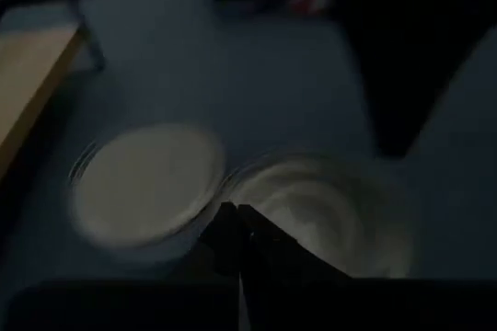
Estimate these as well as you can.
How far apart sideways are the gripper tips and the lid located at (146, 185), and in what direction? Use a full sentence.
Relative to the jaws, the side-to-side position of the lid located at (146, 185) is 45 millimetres left.

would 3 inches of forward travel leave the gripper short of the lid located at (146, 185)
No.

